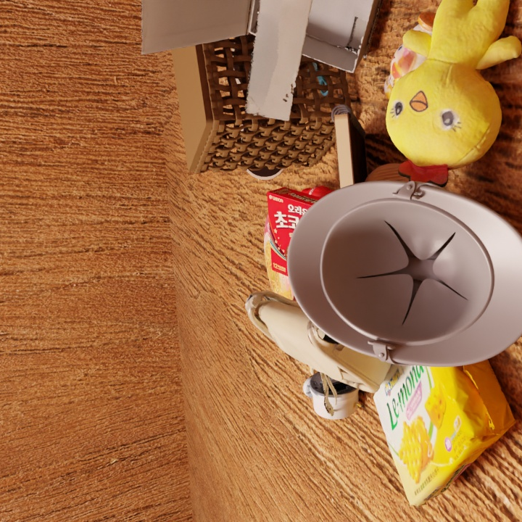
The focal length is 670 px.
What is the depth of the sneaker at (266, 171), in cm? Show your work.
Opposite edges: (260, 37), (252, 176)
Real span parallel to the image plane: about 26.5 cm
Span in pixels = sqrt((260 - 252)^2 + (176 - 37)^2) = 139 px
Depth = focal length * real span / span in pixels = 670 * 26.5 / 139 = 127.7 cm
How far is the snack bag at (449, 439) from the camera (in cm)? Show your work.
Opposite edges: (395, 367), (441, 492)
Real span parallel to the image plane: about 15.7 cm
Span in pixels = sqrt((441 - 395)^2 + (492 - 367)^2) = 133 px
Depth = focal length * real span / span in pixels = 670 * 15.7 / 133 = 79.1 cm
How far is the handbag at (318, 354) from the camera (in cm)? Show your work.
Opposite edges: (245, 302), (377, 390)
Real span parallel to the image plane: about 20.4 cm
Span in pixels = sqrt((377 - 245)^2 + (390 - 302)^2) = 159 px
Depth = focal length * real span / span in pixels = 670 * 20.4 / 159 = 86.0 cm
